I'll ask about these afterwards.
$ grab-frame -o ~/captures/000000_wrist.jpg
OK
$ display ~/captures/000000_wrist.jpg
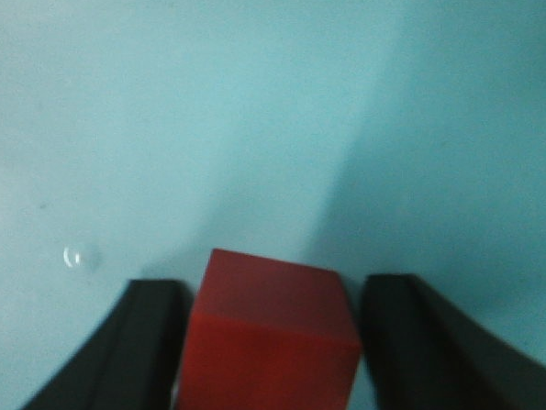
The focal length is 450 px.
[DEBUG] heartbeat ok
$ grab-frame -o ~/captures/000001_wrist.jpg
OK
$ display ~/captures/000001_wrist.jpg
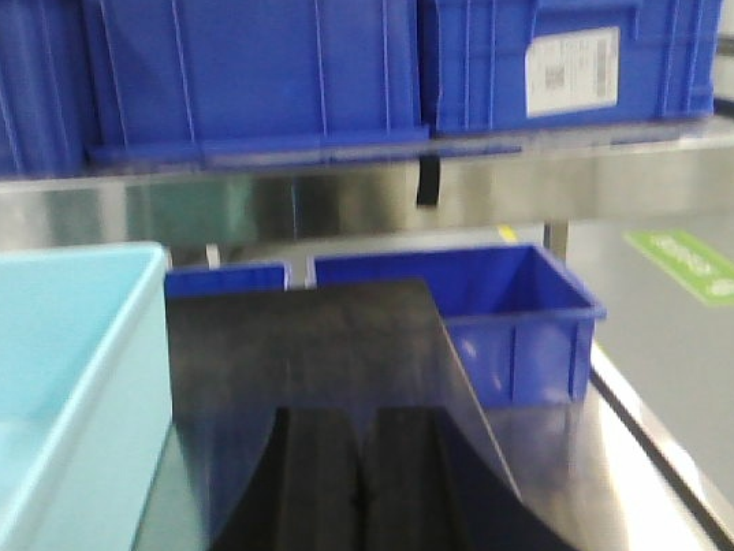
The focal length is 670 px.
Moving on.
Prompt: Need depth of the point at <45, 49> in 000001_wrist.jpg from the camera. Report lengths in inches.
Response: 22

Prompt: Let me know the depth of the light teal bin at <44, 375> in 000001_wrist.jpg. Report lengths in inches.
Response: 15

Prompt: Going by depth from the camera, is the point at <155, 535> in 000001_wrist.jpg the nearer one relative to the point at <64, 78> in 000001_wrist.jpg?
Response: yep

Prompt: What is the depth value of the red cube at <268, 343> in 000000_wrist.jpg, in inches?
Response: 4

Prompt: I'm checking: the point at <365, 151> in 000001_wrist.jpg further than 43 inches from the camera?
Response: nope

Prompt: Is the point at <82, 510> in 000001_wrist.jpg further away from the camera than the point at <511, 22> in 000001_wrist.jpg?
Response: nope

